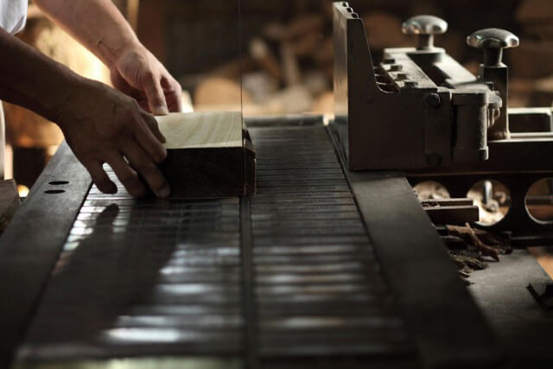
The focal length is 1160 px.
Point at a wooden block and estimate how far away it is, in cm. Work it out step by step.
Position in the image: (207, 155)
Opposite edges: (156, 119), (254, 185)
Apparent span = √((254 - 156)² + (185 - 119)²) = 118 px
Real span ≈ 15.0 cm
Distance = focal length × real span / apparent span = 1160 × 15.0 / 118 = 147.5 cm
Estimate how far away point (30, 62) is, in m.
1.442
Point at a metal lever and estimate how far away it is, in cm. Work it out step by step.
Position in the image: (495, 72)
Opposite edges: (491, 28), (502, 139)
Apparent span = √((502 - 491)² + (139 - 28)²) = 112 px
Real span ≈ 15.5 cm
Distance = focal length × real span / apparent span = 1160 × 15.5 / 112 = 160.5 cm
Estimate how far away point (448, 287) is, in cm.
124.6
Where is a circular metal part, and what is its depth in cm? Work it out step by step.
Position in the image: (492, 43)
Opposite edges: (467, 43), (518, 44)
Apparent span = √((518 - 467)² + (44 - 43)²) = 51 px
Real span ≈ 7.2 cm
Distance = focal length × real span / apparent span = 1160 × 7.2 / 51 = 163.8 cm
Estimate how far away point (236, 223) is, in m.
1.401
